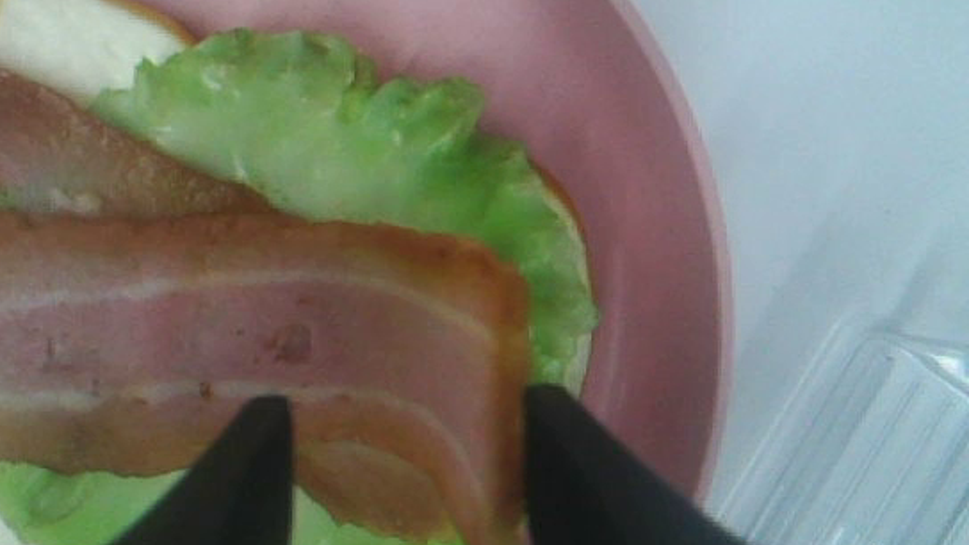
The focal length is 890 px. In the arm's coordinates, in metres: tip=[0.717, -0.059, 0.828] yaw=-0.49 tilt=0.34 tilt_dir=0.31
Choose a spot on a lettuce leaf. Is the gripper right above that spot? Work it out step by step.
Lettuce leaf: pixel (285, 113)
Going straight down, the gripper lands at: (350, 383)
Error right in the image ≈ -0.010 m
Error up in the image ≈ 0.046 m
Image right, in the arm's axes = (cos(yaw), sin(yaw)) = (cos(-0.49), sin(-0.49)) = (0.882, -0.471)
Image up, in the arm's axes = (-sin(yaw), cos(yaw)) = (0.471, 0.882)
Move = error right · image right + error up · image up = -0.010 · (0.882, -0.471) + 0.046 · (0.471, 0.882) = (0.013, 0.045) m
New position = tip + move = (0.717, -0.059) + (0.013, 0.045) = (0.730, -0.014) m
Distance to move = √(0.013² + 0.045²) = 0.047 m
Lined up (within 0.02 m)? 0.047 ≥ 0.02, so no
